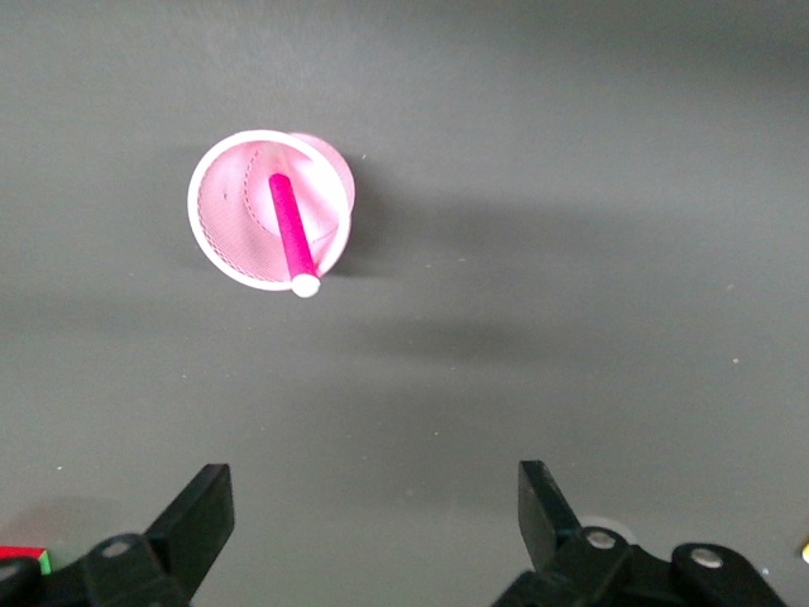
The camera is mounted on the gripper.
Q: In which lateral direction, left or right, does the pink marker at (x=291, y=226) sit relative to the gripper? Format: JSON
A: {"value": "left"}
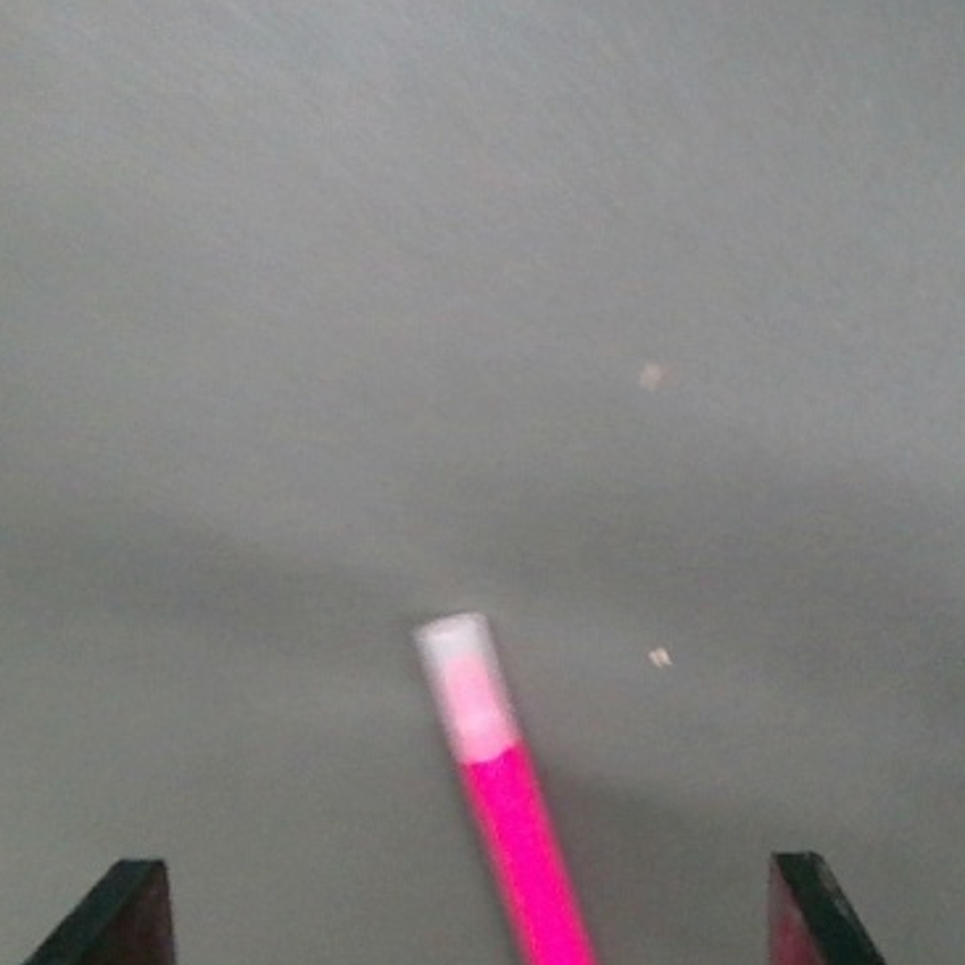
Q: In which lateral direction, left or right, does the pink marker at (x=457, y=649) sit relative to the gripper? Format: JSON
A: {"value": "left"}
